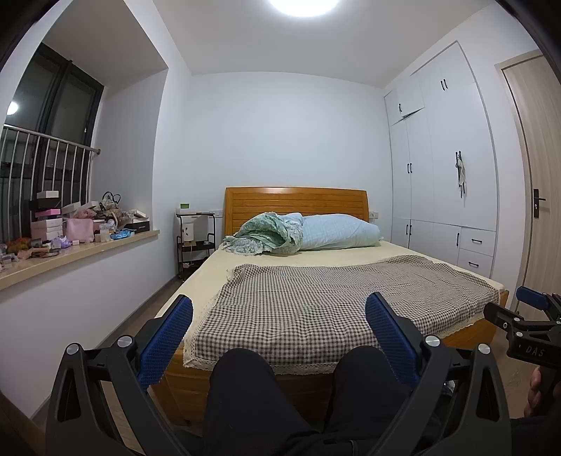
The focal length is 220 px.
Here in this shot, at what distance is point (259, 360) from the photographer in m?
0.410

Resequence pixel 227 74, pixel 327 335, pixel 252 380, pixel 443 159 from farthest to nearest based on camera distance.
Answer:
pixel 227 74
pixel 443 159
pixel 327 335
pixel 252 380

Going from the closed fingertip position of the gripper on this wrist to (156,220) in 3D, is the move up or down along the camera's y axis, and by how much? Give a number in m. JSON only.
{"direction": "up", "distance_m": 0.169}

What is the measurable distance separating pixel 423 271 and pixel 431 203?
3.876 feet

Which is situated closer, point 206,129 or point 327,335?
point 327,335

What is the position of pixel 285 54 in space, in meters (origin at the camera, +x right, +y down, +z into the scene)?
(0.093, -2.156, 1.909)

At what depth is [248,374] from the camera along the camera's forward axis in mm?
358

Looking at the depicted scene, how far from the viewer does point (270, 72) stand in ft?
7.569

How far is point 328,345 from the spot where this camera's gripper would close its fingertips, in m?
0.501

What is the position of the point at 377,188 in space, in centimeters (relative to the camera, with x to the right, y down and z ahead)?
(132.0, -62.5, 260.6)

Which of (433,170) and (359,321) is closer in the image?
(359,321)

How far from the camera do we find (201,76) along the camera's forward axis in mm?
2204

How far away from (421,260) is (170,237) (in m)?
2.236

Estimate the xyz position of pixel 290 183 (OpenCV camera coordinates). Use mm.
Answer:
(141, -604, 2479)

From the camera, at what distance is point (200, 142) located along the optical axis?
229.3 centimetres

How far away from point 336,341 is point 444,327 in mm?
440

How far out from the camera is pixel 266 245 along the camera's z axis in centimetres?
159.7

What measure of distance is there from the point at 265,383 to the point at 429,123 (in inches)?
100.69

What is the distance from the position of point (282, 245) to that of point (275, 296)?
0.782m

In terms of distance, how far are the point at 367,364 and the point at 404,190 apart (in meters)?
2.548

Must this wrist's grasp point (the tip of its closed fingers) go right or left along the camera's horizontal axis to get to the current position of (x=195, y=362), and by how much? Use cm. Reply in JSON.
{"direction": "left", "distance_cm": 21.9}

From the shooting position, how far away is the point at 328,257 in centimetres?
155.7

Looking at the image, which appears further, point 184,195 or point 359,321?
point 184,195

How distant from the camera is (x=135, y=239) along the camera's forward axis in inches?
52.21

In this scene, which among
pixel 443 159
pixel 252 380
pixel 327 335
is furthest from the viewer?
pixel 443 159

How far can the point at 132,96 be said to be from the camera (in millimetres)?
1453

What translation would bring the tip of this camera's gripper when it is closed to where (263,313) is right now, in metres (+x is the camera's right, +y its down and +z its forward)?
(-0.048, 0.223, 0.553)
